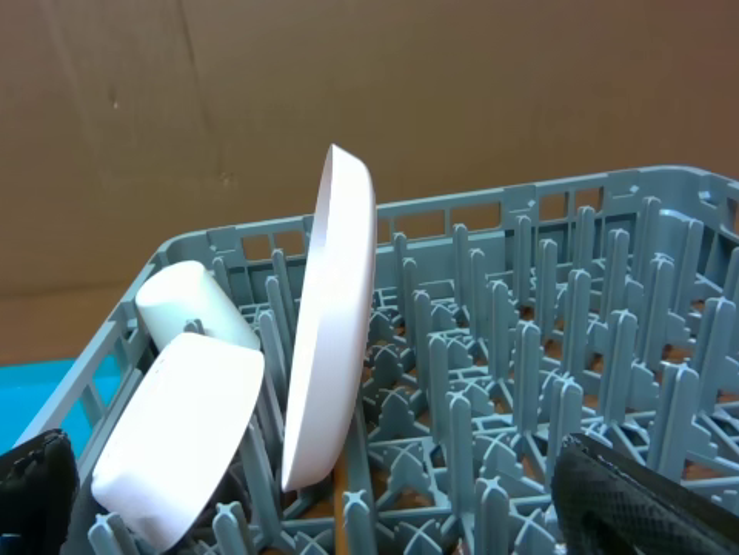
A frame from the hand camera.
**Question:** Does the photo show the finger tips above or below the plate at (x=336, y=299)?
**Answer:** Below.

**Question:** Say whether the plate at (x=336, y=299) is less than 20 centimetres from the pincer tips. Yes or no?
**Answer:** Yes.

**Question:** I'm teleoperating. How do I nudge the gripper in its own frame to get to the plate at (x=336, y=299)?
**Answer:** 0.9 centimetres to the right, 2.0 centimetres down, 10.5 centimetres forward.

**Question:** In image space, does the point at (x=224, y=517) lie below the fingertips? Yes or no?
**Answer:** Yes.

